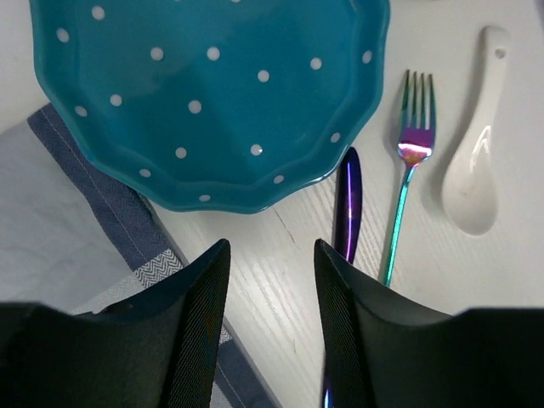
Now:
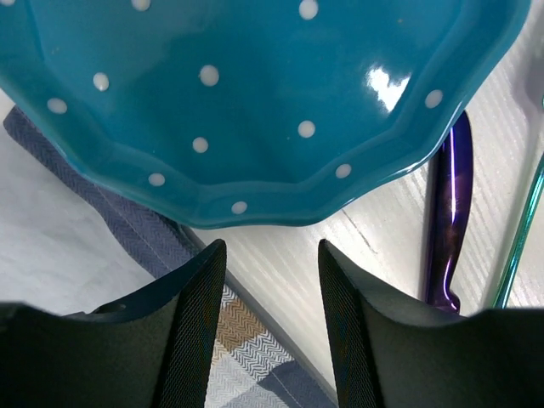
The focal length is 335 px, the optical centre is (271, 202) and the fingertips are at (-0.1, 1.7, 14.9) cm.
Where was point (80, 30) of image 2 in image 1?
[108, 65]
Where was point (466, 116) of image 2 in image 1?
[356, 154]
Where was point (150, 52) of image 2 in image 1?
[154, 86]
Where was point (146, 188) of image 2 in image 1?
[137, 178]
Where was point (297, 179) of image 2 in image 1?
[247, 182]
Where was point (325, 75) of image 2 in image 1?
[271, 116]
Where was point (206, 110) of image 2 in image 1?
[188, 129]
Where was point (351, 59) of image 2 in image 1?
[288, 109]
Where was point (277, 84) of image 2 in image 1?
[239, 118]
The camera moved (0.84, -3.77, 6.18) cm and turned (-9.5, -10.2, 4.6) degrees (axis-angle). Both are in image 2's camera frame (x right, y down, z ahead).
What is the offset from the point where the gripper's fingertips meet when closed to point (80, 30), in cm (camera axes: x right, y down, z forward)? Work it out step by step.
Same point in image 1: (108, 65)
Lens distortion: small
With the camera's turn undone = (108, 65) rotated by (9.5, 10.2, -4.6) degrees = (154, 20)
Parallax in x = 154 − 80 = 74 px
Pixels from centre = 154 − 271 = -117 px
Depth = (focal length × move right − pixels from centre × move ahead) / parallax = (335 × 0.84 − (-117) × 6.18) / 74 = (281.4 − (-723.06)) / 74 = 1004.46 / 74 = 13.6 cm
Right of the camera = (x − centre x) × depth / focal length = (80 − 271) × 13.6 / 335 = -7.8 cm
Down from the camera = (y − centre y) × depth / focal length = (30 − 202) × 13.6 / 335 = -7.0 cm
From the fingertips = (right, down, depth) − fingertips = (-7.8, -7.0, 13.6) − (-0.1, 1.7, 14.9) = (-7.7, -8.7, -1.3) cm
Between the fingers? no
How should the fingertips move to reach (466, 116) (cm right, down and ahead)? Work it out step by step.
Same point in image 1: (356, 154)
Lens distortion: small
With the camera's turn undone = (356, 154) rotated by (9.5, 10.2, -4.6) degrees = (421, 80)
Parallax in x = 421 − 466 = -45 px
Pixels from centre = 421 − 271 = 150 px
Depth = (focal length × move right − pixels from centre × move ahead) / parallax = (335 × 0.84 − 150 × 6.18) / (-45) = (281.4 − 927) / (-45) = -645.6 / (-45) = 14.3 cm
Right of the camera = (x − centre x) × depth / focal length = (466 − 271) × 14.3 / 335 = 8.3 cm
Down from the camera = (y − centre y) × depth / focal length = (116 − 202) × 14.3 / 335 = -3.7 cm
From the fingertips = (right, down, depth) − fingertips = (8.3, -3.7, 14.3) − (-0.1, 1.7, 14.9) = (8.4, -5.4, -0.6) cm
Between the fingers? no
